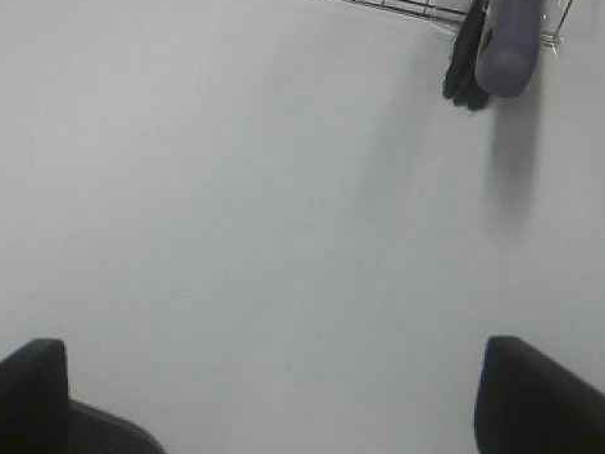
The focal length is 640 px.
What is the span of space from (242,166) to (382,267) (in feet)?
0.389

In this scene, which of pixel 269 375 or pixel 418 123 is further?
pixel 418 123

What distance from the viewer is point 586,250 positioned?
420 mm

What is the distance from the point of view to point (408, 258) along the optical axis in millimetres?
405

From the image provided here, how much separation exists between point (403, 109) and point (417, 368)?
205 millimetres

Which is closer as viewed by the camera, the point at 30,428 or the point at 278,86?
the point at 30,428

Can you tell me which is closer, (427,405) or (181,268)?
(427,405)

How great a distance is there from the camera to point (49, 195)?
16.14 inches

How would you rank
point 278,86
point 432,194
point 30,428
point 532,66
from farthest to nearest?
point 278,86 > point 432,194 > point 532,66 > point 30,428

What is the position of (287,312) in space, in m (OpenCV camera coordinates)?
(-0.009, 0.050, 0.376)

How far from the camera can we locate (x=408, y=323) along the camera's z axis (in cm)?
37.9

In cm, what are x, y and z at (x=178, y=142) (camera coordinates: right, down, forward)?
(-8.7, -5.9, 44.4)

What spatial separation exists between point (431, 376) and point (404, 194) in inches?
5.03

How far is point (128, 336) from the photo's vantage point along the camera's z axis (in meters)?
0.359

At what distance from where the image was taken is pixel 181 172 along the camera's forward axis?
43.0cm

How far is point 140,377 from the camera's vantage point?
1.137ft

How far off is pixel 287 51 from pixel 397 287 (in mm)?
224

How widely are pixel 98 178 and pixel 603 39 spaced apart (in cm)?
42.5

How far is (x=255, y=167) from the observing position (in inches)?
17.25

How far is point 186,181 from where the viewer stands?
426 mm

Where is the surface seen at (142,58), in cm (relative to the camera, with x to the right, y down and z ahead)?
(-12.4, -13.1, 49.1)

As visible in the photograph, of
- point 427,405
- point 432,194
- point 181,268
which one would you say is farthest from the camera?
point 432,194

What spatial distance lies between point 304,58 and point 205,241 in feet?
0.624
